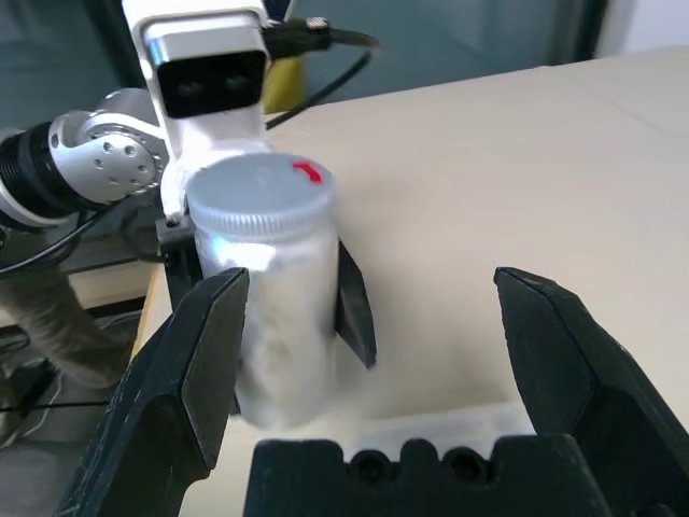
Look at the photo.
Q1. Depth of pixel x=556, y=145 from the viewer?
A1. Close to 50.2 cm.

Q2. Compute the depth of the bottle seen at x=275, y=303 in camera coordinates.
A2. About 14.3 cm from the camera.

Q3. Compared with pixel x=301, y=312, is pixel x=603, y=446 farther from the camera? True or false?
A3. False.

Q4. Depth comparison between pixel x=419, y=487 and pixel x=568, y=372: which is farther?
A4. I'd go with pixel x=568, y=372.

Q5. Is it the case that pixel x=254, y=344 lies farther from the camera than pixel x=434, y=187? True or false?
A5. False.

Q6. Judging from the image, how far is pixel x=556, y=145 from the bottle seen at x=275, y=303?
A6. It's about 48.1 cm.

